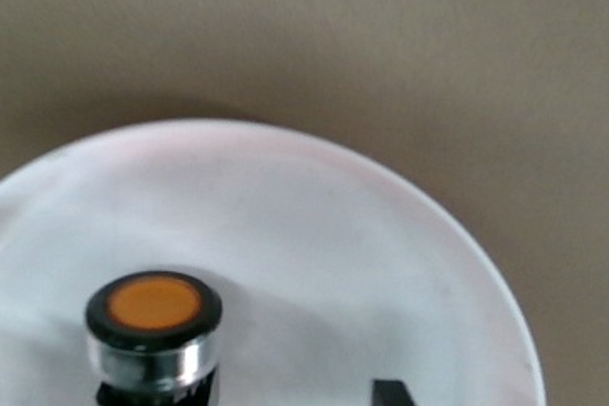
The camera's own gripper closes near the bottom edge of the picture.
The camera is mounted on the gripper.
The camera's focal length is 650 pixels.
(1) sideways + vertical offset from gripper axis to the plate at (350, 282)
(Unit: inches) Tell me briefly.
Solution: You'd move 1.7 in right and 0.9 in up.
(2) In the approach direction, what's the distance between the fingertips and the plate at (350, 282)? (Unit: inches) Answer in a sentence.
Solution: Along the tool axis, the plate at (350, 282) sits beyond the tool tip by 0.8 in.
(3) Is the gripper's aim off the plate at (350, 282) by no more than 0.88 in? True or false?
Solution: false
